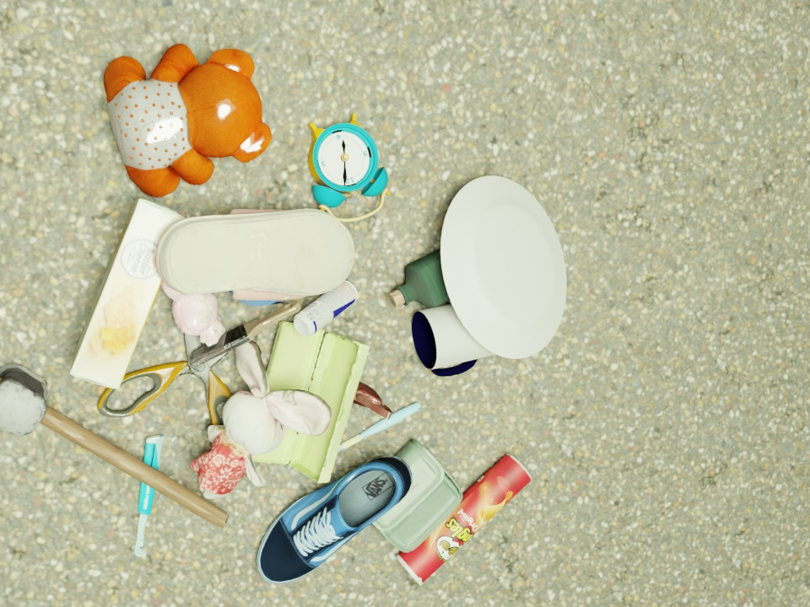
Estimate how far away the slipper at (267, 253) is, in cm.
90.3
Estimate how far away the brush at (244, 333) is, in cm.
93.7
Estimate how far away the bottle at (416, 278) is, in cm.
100.9
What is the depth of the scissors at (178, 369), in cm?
96.3
